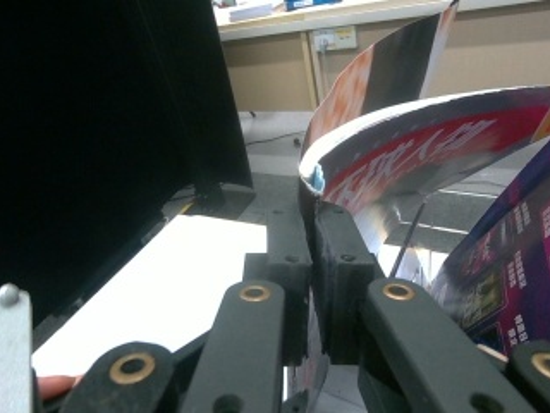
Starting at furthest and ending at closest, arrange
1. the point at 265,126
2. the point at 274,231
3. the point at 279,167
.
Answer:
the point at 265,126, the point at 279,167, the point at 274,231

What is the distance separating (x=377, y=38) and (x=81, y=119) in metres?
1.086

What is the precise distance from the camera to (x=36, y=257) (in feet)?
3.913

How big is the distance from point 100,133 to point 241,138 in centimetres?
51.3

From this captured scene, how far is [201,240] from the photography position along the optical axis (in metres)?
0.539

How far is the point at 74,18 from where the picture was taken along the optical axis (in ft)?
3.820

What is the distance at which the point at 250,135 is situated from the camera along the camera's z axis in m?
2.403

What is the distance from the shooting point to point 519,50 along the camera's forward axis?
3.953 feet

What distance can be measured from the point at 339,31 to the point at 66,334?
1358 mm

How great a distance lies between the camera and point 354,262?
7.8 centimetres

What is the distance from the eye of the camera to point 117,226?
147.2cm

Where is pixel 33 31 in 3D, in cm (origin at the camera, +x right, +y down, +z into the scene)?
(-70.4, -50.9, 107.4)

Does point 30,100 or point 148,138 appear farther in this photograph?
point 148,138

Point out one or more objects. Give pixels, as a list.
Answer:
- thin magazine (423, 141)

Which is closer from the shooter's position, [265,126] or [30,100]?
[30,100]

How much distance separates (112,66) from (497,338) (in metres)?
1.426

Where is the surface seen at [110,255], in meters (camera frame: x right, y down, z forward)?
(-0.645, 0.193, 1.457)

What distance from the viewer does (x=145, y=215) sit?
1590mm
